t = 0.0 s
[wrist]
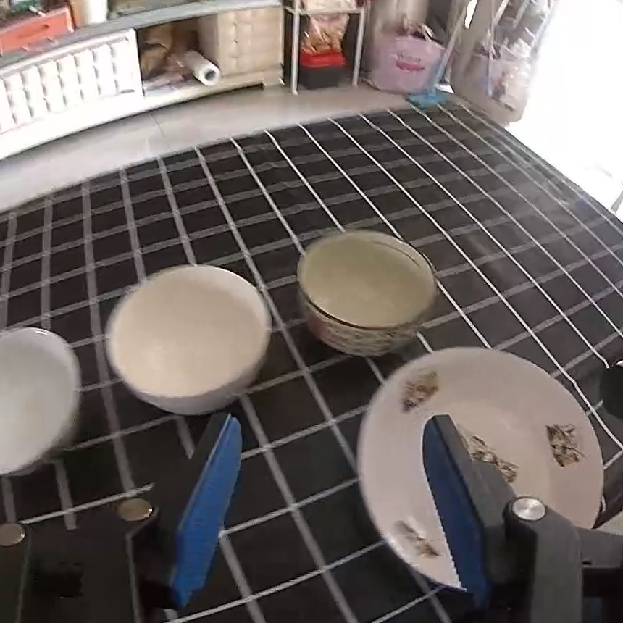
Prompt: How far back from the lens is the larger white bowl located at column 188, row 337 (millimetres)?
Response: 323

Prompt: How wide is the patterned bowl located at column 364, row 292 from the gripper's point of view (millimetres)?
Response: 105

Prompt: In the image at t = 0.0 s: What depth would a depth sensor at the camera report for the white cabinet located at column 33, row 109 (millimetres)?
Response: 1199

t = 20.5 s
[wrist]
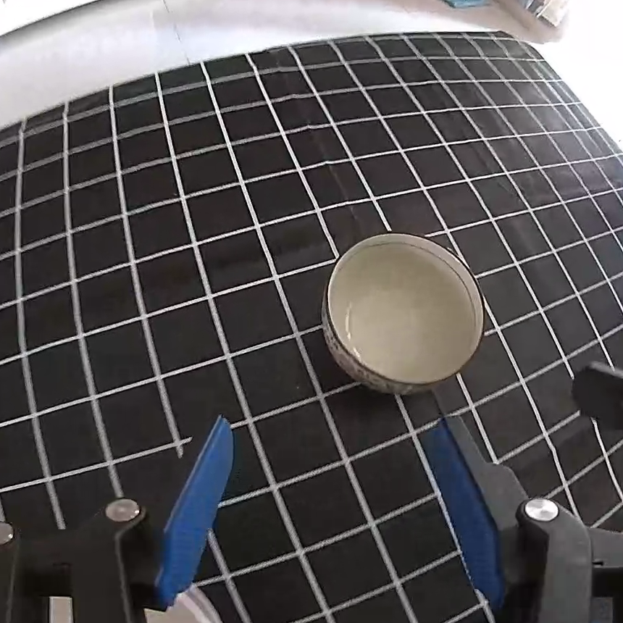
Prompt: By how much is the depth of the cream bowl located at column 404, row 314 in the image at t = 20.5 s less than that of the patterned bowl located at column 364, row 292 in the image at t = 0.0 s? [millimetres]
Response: 52

